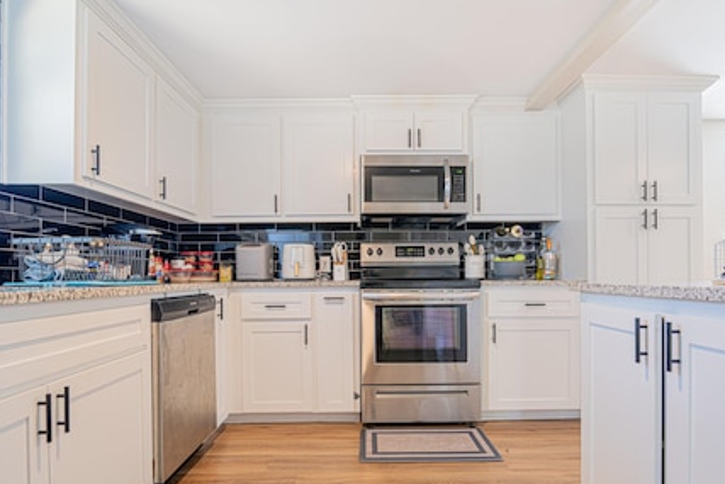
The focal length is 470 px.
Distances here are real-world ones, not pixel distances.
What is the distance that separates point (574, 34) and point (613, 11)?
0.93 feet

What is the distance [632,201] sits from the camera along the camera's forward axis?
304 cm

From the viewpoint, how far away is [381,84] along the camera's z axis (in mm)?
3153

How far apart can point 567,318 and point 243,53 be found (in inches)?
100

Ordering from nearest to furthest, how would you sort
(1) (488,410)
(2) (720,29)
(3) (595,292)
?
1. (3) (595,292)
2. (2) (720,29)
3. (1) (488,410)

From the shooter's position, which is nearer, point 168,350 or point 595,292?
point 595,292

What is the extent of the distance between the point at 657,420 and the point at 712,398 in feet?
0.73

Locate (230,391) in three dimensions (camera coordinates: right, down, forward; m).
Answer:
(-0.83, 0.95, 2.95)

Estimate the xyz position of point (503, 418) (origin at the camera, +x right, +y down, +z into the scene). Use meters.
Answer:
(0.93, 1.17, 3.01)

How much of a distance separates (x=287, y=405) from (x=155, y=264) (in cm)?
123

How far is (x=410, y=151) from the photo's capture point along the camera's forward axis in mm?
3342

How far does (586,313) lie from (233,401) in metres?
2.25

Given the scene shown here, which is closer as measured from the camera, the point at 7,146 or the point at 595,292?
the point at 595,292

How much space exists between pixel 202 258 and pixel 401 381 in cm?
162

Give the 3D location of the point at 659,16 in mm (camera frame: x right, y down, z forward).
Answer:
(1474, -1110, 2352)

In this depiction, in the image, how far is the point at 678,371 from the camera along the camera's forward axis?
45.0 inches

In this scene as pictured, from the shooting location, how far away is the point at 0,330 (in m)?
1.14

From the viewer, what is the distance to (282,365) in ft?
9.93

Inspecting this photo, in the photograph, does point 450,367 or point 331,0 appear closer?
point 331,0

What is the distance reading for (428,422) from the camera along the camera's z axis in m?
2.93

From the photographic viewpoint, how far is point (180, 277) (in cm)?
313

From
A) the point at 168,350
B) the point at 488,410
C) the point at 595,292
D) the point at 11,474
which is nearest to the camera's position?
the point at 11,474

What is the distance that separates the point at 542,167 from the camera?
3.42 metres
